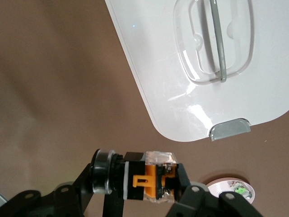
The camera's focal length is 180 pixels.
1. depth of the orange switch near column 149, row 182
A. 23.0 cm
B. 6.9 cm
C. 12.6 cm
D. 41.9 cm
C
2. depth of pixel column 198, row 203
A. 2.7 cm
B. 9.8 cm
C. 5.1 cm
B
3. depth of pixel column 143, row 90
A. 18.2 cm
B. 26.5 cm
B
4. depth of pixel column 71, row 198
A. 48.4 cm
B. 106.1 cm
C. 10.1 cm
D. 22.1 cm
C
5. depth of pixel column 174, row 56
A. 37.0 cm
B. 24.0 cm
B
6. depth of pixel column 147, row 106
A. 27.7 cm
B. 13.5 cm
A
